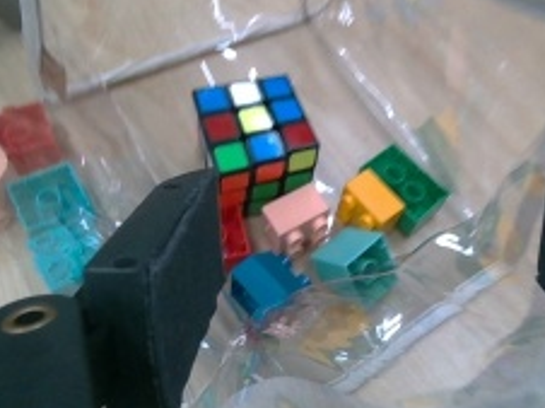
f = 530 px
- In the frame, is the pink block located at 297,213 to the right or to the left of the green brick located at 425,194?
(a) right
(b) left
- b
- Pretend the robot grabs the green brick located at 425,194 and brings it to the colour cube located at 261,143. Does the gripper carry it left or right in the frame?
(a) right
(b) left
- b
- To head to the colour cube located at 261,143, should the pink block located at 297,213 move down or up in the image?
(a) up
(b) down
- a
